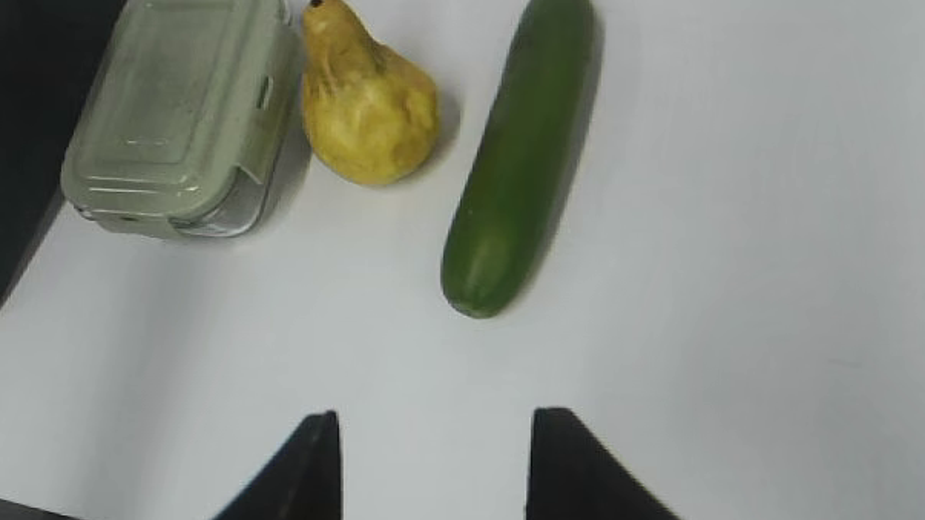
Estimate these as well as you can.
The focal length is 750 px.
Is the cucumber at 519,149 positioned to the left or right of the gripper in this frame?
Right
How far forward along the gripper's axis does the cucumber at 519,149 sit relative to the gripper's fingertips?
23.6 cm
